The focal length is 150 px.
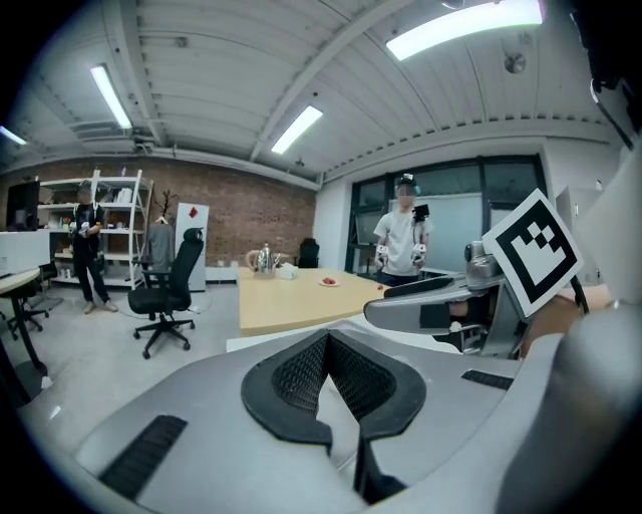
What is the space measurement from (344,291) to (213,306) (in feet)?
6.88

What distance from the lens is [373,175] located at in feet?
9.60

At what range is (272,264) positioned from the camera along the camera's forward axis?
1.04 m

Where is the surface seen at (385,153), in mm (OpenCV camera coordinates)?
(1082, -1827, 2308)

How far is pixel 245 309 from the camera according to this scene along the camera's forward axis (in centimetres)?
50.8

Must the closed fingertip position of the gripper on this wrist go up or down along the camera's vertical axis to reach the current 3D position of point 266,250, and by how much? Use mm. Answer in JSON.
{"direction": "up", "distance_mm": 87}

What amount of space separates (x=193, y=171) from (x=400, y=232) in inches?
149.52

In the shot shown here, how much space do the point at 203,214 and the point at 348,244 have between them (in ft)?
9.89

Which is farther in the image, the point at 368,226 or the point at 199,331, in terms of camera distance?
the point at 368,226

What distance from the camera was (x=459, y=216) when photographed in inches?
70.95

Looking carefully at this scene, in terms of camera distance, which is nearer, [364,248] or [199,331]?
[199,331]

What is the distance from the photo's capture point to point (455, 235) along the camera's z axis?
186.2 cm

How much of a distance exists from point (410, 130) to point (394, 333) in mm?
2726

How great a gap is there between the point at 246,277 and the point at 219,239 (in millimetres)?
2575

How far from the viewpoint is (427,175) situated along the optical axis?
2.19 meters

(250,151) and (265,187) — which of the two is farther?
(265,187)

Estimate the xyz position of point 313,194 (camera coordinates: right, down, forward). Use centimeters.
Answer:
(-32.7, -172.5, 410.7)

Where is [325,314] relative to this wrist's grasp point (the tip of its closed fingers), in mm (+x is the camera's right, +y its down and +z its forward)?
(-6, 173, 445)

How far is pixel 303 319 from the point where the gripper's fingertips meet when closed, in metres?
0.43

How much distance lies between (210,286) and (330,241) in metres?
2.84

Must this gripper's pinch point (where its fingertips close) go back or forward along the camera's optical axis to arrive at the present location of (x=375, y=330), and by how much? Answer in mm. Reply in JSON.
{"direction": "forward", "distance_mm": 341}

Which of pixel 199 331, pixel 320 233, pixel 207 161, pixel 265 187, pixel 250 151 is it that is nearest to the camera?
pixel 199 331

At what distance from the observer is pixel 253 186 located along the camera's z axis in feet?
10.18

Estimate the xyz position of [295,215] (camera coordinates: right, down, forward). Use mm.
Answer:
(-771, -1040, 3839)

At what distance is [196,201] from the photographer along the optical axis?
242.7 centimetres

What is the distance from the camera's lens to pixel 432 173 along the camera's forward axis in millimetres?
2110

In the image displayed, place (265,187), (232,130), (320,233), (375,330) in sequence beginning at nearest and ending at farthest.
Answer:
1. (375,330)
2. (232,130)
3. (265,187)
4. (320,233)
